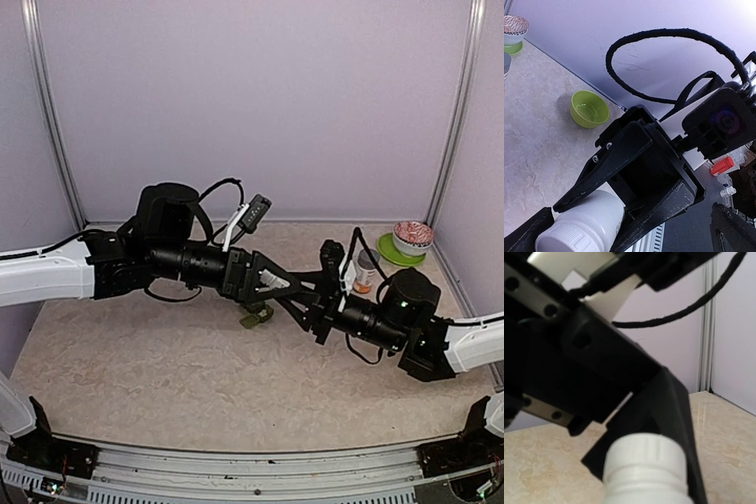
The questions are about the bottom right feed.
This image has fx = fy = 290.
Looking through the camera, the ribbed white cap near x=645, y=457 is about 91 millimetres away.
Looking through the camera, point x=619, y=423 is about 145 millimetres away.
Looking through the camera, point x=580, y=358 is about 118 millimetres away.
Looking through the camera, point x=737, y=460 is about 541 millimetres away.
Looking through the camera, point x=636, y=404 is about 142 millimetres away.
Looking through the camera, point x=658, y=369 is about 141 millimetres away.
